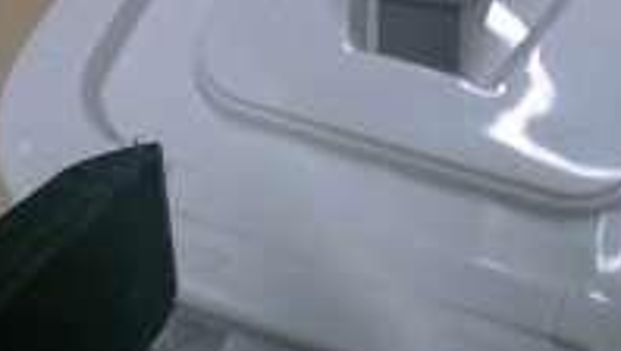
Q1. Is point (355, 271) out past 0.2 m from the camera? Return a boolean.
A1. False

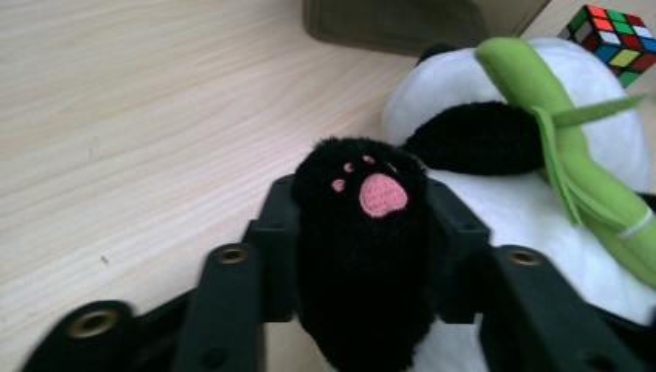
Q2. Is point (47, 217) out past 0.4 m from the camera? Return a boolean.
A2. False

